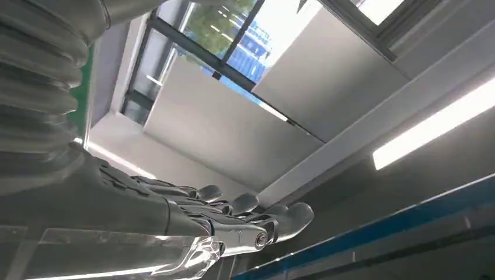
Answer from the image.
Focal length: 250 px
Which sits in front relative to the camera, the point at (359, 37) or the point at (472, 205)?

the point at (472, 205)

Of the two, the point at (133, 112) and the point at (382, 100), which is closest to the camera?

the point at (382, 100)

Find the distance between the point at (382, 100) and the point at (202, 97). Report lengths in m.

2.23 m

